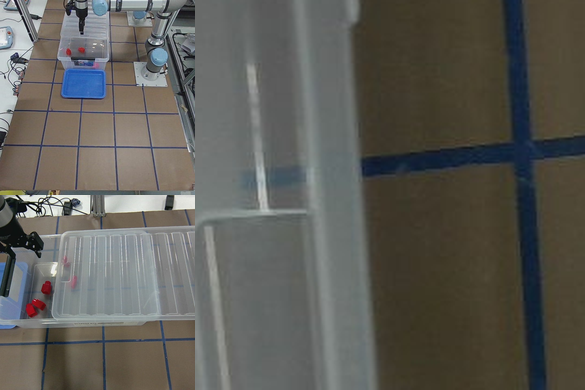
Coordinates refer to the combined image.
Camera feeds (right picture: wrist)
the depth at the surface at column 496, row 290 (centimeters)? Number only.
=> 45.2
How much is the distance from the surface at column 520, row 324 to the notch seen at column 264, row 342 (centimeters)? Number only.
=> 13.6
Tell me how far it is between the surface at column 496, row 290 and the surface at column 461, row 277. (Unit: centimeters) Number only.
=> 2.0
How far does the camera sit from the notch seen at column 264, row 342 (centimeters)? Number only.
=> 45.9
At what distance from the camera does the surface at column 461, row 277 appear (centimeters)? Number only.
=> 45.1
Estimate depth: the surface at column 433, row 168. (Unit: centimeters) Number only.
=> 43.9
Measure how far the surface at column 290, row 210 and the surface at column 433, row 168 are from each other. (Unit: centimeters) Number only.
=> 7.6
